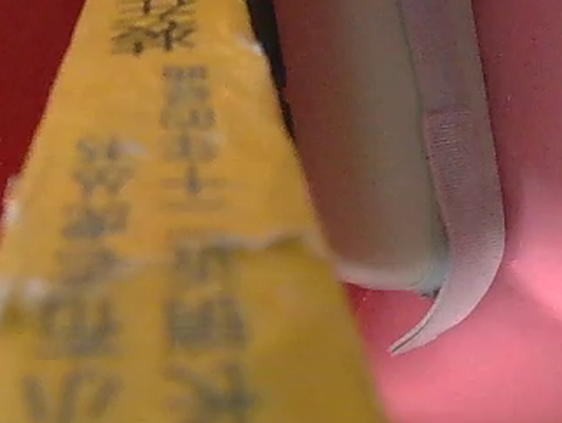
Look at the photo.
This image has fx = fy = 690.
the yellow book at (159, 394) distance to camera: 5.2cm
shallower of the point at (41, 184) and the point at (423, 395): the point at (41, 184)
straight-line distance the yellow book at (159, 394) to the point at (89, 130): 3.5cm
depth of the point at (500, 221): 22.7cm
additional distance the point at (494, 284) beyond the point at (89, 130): 16.0cm
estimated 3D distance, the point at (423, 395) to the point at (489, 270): 6.5cm
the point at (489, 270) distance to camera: 23.1cm
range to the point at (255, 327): 5.8cm
